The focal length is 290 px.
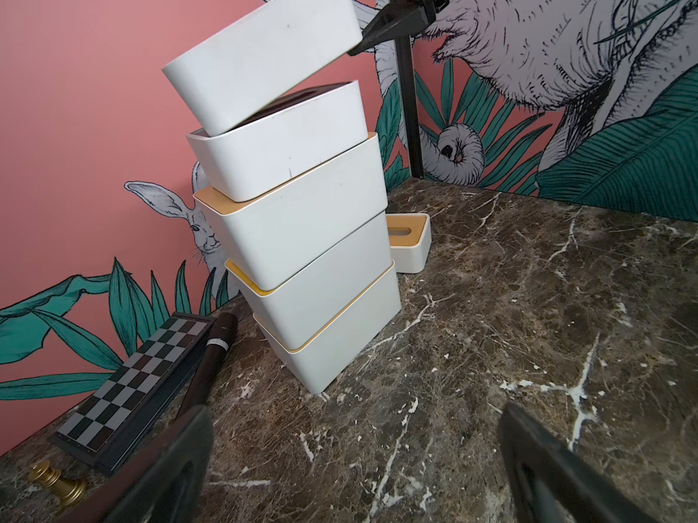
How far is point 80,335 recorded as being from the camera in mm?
555

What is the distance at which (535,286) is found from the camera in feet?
1.569

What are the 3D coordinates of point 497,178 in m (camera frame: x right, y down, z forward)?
(0.414, -0.218, 0.807)

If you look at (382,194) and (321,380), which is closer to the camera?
(382,194)

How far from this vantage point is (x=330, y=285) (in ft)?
1.253

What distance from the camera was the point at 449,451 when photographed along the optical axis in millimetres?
336

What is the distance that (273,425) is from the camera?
0.419 meters

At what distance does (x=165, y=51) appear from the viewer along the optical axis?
519mm

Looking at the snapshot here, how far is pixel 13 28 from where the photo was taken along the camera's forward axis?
413mm

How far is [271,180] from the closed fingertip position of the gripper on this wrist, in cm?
24.2

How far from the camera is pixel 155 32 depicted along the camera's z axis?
0.504 m

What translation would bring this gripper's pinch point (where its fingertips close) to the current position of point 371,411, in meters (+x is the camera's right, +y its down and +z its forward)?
(0.028, 0.139, 0.299)

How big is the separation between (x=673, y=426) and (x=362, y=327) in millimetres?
352

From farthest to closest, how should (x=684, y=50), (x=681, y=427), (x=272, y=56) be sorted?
(x=684, y=50), (x=681, y=427), (x=272, y=56)

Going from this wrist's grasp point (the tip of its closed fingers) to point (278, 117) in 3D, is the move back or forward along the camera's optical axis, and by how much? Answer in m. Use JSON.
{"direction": "forward", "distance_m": 0.177}

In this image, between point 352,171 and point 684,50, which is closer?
point 352,171

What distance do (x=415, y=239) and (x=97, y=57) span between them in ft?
2.006

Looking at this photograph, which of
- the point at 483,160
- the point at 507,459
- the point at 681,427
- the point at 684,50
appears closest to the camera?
the point at 507,459

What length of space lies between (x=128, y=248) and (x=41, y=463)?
324mm

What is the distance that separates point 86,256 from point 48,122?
0.210 m

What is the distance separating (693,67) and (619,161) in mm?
164

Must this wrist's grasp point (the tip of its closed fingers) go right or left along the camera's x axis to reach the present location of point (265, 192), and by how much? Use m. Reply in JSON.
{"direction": "left", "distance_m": 0.084}

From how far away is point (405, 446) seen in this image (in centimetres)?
35.3

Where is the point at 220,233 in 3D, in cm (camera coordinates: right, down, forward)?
(-14.7, -3.0, 33.7)

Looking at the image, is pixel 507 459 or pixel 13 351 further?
pixel 13 351

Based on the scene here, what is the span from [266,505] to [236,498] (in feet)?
0.141

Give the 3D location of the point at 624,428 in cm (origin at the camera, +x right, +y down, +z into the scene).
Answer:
(28.9, 16.4, 30.9)
